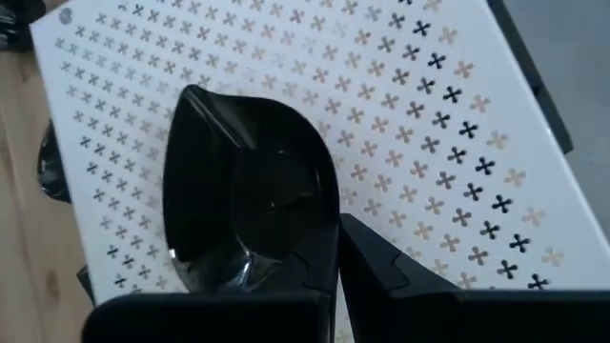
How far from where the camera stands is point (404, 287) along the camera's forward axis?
5.7 cm

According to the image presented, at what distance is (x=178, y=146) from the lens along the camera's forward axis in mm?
139

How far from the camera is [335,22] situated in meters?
0.146

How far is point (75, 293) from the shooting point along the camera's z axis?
35.6cm

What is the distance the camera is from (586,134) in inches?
9.50

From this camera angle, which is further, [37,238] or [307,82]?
[37,238]

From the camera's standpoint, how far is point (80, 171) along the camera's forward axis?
0.177 m

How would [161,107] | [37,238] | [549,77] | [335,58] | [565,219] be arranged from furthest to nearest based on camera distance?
[37,238], [549,77], [161,107], [335,58], [565,219]

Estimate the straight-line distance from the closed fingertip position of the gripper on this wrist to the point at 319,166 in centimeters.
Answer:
3.1

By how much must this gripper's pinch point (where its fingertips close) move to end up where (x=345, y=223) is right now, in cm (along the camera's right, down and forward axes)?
(0.0, -0.3, -1.5)

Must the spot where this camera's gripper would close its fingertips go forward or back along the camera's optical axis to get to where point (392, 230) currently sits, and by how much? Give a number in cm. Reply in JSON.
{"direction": "forward", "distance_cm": 2.2}

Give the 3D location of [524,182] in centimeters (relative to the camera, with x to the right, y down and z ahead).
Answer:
(8.3, 0.4, 11.9)

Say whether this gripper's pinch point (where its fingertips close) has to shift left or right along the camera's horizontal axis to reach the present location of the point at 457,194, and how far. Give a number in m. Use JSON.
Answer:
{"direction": "right", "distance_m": 0.049}

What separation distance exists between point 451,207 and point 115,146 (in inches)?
6.96

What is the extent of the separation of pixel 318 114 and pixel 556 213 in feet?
0.340

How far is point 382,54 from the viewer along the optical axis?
0.453 ft

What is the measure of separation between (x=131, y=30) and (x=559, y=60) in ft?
1.040

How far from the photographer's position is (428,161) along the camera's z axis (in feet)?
0.425

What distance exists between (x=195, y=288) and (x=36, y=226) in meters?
0.376

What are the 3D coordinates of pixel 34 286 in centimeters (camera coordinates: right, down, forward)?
(-33.6, 13.8, 37.0)

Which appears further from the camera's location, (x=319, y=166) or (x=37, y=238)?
(x=37, y=238)

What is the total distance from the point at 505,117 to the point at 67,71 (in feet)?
0.780

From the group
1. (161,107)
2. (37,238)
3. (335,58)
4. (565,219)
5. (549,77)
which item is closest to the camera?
(565,219)

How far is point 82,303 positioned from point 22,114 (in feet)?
0.834

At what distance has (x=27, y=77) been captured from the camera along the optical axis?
1.299 feet

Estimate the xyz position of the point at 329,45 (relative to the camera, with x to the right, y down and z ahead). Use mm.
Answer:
(9, -61, 147)

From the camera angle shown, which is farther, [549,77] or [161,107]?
[549,77]
